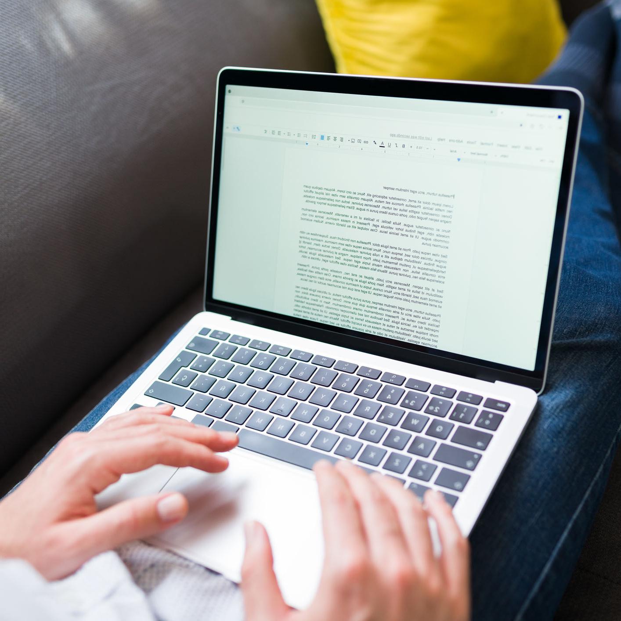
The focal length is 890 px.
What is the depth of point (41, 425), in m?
0.810
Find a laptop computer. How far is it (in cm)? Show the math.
Pixel: (364, 298)
Endpoints: (218, 571), (475, 86)
Size in pixels = √((475 − 218)² + (571 − 86)²) = 549 px
Real size ≈ 40.1 cm
Distance = focal length × real size / size in pixels = 890 × 40.1 / 549 = 65.0 cm
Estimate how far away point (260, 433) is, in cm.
63.8
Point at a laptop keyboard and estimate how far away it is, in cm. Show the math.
Pixel: (331, 412)
Endpoints: (163, 371), (486, 445)
Size in pixels = √((486 − 163)² + (445 − 371)²) = 331 px
Real size ≈ 23.8 cm
Distance = focal length × real size / size in pixels = 890 × 23.8 / 331 = 64.0 cm
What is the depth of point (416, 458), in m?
0.596
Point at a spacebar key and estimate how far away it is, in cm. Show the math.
Pixel: (280, 449)
Endpoints: (238, 436), (335, 463)
Size in pixels = √((335 − 238)² + (463 − 436)²) = 101 px
Real size ≈ 7.0 cm
Distance = focal length × real size / size in pixels = 890 × 7.0 / 101 = 61.7 cm
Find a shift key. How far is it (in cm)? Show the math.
Pixel: (169, 393)
Endpoints: (146, 389), (189, 397)
Size in pixels = √((189 − 146)² + (397 − 389)²) = 44 px
Real size ≈ 3.4 cm
Distance = focal length × real size / size in pixels = 890 × 3.4 / 44 = 68.8 cm
